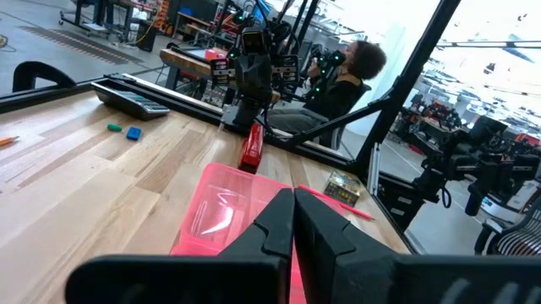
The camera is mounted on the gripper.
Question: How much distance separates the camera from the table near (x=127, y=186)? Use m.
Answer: It's 0.385 m away.

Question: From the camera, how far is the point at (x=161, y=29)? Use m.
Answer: That's 4.819 m.

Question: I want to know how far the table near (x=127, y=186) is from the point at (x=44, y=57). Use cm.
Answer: approx 382.5 cm

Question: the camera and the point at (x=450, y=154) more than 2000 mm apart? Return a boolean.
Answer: false

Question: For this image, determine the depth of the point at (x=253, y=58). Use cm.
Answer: I'd estimate 62.2 cm.

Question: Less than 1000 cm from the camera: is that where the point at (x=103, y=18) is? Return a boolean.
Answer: true

